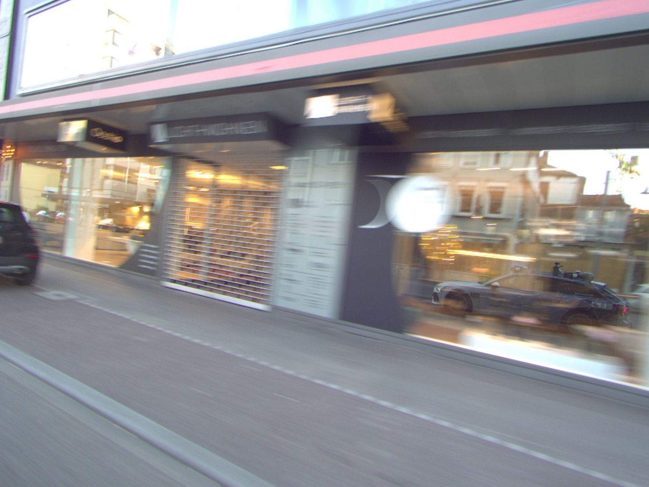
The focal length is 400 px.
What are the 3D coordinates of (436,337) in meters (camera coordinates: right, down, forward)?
(1.96, 1.58, 6.91)

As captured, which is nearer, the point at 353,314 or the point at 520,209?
the point at 353,314

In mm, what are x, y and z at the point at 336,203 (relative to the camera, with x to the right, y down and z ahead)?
(203, -659, 6921)

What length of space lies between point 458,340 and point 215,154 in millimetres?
6199

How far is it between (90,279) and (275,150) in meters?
5.35

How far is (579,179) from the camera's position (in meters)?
6.95

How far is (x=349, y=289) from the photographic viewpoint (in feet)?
21.8

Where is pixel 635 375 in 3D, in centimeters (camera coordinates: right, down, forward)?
(460, 188, 581)

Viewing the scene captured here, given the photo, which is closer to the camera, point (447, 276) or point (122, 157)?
point (122, 157)

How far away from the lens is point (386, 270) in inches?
250

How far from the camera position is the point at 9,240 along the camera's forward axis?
7.00 m

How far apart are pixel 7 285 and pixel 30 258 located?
98 cm

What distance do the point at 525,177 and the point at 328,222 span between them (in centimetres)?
373

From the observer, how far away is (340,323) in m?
6.68

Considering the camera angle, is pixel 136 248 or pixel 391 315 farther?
pixel 136 248

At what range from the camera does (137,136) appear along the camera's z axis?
998cm

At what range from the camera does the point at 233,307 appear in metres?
7.91

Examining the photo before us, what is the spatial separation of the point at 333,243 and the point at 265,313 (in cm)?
191

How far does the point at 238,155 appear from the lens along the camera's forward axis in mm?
8284

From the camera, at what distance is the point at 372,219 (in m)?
6.52

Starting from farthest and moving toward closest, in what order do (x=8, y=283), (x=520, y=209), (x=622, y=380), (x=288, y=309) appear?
(x=520, y=209), (x=8, y=283), (x=288, y=309), (x=622, y=380)

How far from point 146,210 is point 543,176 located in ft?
53.4

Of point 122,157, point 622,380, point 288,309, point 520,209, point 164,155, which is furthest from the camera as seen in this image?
point 520,209
